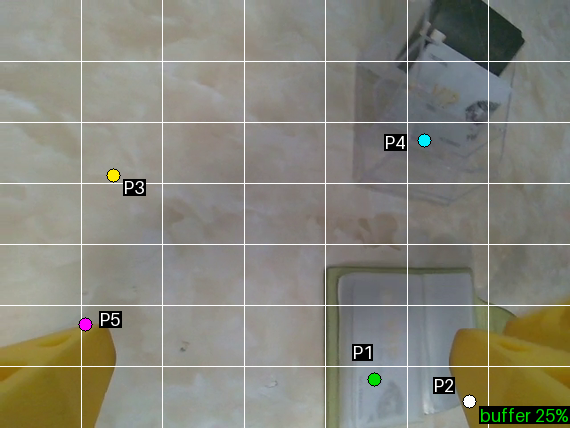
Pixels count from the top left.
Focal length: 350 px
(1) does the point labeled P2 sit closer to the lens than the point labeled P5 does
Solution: yes
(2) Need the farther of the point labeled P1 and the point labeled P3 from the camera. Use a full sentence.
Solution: Of the pair the point labeled P1 and the point labeled P3, the one farther out is the point labeled P1.
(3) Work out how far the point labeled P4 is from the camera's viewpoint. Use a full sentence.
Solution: The estimated depth of the point labeled P4 from the camera is 26.1 centimeters.
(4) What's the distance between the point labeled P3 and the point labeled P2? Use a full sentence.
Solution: The point labeled P3 and the point labeled P2 sit about 16.6 centimeters from each other.
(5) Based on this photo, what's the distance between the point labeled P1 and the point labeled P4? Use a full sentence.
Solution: The segment joining the point labeled P1 and the point labeled P4 has a length of 17.2 centimeters.
